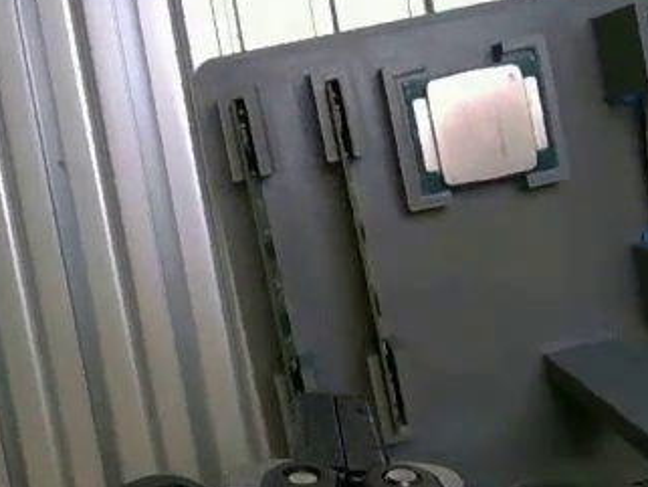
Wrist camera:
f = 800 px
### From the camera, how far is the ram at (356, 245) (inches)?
roughly 12.7 inches

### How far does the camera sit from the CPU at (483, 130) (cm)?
roughly 30.8 centimetres

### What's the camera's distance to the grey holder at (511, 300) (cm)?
roughly 33.1 centimetres

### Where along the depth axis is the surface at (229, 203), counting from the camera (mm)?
roughly 322 millimetres

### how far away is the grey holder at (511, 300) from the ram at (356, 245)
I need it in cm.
roughly 6.7 centimetres

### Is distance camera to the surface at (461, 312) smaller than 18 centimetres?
no

